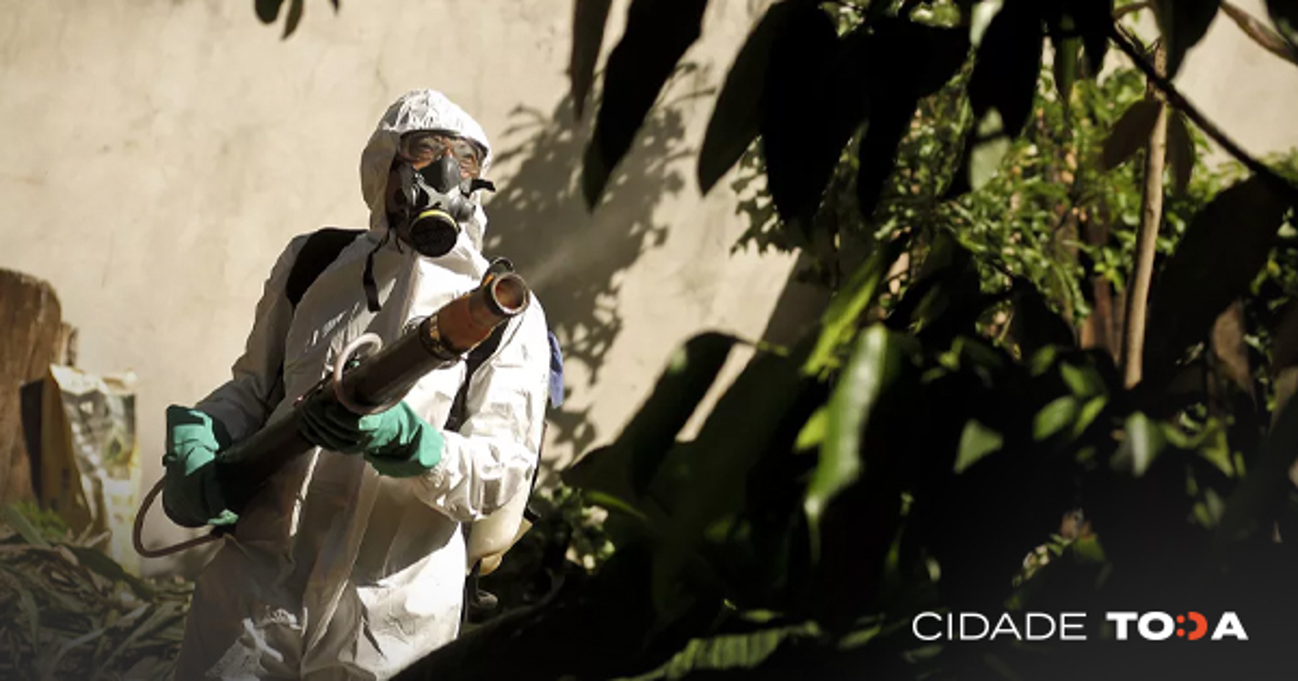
[request] the white sleeve at (496, 429) how wide
(1) 0.15 m
(2) 0.28 m
[reply] 1
[request] Looking at the picture, what's the actual width of the fogger nozzle at (386, 375)?
(1) 0.07 m
(2) 0.35 m
(3) 0.16 m
[reply] 1
[request] How much is the width of the gas mask?
(1) 0.27 m
(2) 0.16 m
(3) 0.74 m
(4) 0.44 m
[reply] 2
